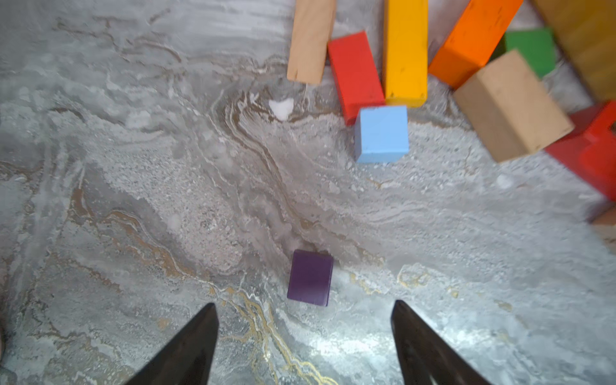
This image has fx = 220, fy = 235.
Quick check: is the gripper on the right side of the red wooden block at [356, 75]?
No.

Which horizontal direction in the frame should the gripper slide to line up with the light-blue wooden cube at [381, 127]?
Right.

